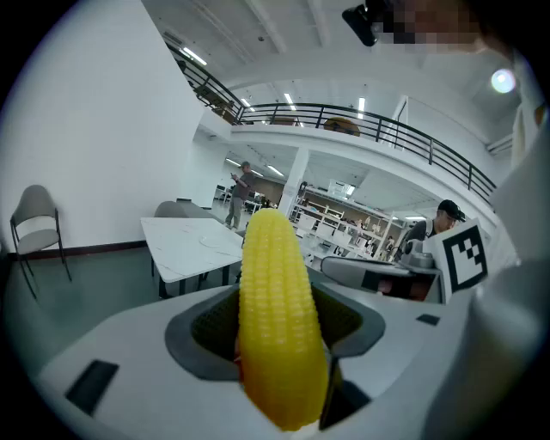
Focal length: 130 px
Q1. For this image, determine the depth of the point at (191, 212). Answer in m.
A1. 3.412 m

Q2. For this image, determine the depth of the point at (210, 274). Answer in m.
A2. 1.582 m

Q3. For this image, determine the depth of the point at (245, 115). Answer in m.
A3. 3.700 m

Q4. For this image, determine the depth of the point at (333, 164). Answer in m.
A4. 3.333 m

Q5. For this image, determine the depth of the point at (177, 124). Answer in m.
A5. 1.171 m

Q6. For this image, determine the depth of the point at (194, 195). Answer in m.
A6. 4.516 m

